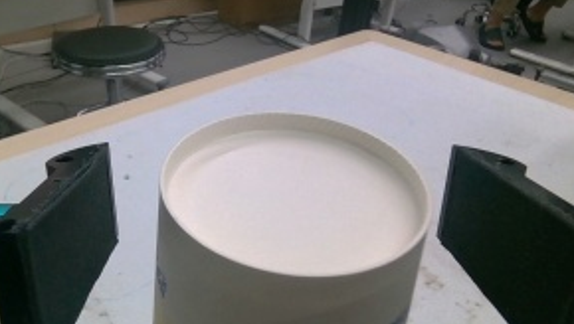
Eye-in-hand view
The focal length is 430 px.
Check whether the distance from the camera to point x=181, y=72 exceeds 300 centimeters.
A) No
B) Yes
A)
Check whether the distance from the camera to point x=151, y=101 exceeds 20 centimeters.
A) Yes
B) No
A)
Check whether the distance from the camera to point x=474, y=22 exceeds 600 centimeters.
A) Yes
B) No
B)
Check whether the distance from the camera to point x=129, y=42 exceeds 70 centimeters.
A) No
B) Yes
B)
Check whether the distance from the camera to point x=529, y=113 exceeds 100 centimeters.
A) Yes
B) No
B)
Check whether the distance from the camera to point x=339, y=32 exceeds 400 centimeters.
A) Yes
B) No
B)
